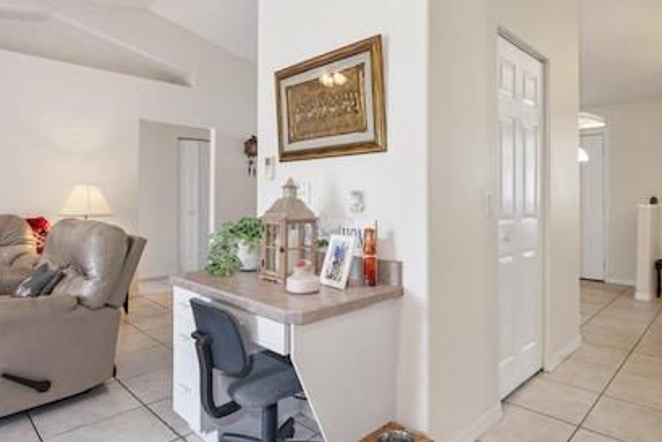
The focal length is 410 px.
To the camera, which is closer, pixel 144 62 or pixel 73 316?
pixel 73 316

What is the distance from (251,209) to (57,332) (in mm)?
4312

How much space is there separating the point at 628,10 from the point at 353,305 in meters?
3.95

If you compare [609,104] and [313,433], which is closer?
[313,433]

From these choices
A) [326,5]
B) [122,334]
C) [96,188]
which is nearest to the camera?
[326,5]

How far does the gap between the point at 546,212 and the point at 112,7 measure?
17.4ft

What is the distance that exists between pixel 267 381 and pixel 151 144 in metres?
5.39

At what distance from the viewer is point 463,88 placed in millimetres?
1912

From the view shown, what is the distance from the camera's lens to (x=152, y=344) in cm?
366

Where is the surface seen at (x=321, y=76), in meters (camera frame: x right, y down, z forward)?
(-0.04, -0.79, 2.17)

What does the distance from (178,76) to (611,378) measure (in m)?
5.99

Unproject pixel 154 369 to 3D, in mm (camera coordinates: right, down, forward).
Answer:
(-1219, 1033, 3107)

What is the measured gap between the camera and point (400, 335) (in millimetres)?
1886

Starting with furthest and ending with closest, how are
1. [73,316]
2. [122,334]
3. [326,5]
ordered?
[122,334] → [73,316] → [326,5]

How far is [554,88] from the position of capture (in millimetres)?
2722

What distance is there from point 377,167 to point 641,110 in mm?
5475

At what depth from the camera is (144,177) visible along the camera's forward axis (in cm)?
627

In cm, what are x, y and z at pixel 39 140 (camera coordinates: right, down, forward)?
(-314, -92, 472)

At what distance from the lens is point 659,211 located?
5076 mm

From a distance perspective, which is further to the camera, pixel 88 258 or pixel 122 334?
pixel 122 334

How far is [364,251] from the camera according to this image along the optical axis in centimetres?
191

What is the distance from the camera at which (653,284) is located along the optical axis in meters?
4.75

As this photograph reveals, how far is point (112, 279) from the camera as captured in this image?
8.77ft
